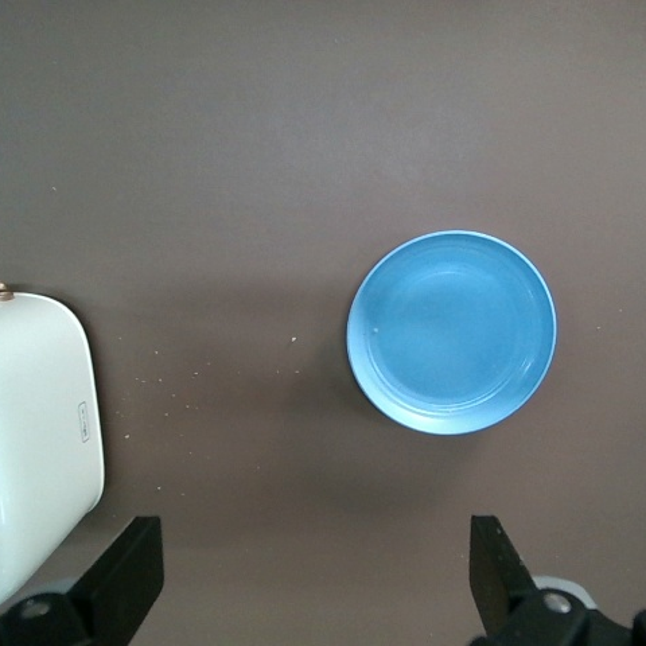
**From the jaws, how far left or right is the toaster seen at [4, 364] in inches? Use a full sentence.**
To be in line with the toaster seen at [4, 364], the fingertips should slide 9.5 in to the left.

**In this wrist-cam shot, is the blue plate seen at [452, 319] right of the fingers? Answer yes or no.**
Yes

**In the hand cam, gripper up or down to aim squarely at the blue plate seen at [452, 319]? Use a full sentence.**
Pointing the TCP at the blue plate seen at [452, 319] means moving it in the image up.

**Would the hand remain short of the toaster seen at [4, 364] following a 18 in forward move along its axis? Answer yes or no.**
No

**Operator here: in the gripper camera, should I jog up or down to aim at the toaster seen at [4, 364]? Use a full sentence.**
In the wrist camera frame, the gripper points at the toaster seen at [4, 364] by going up.

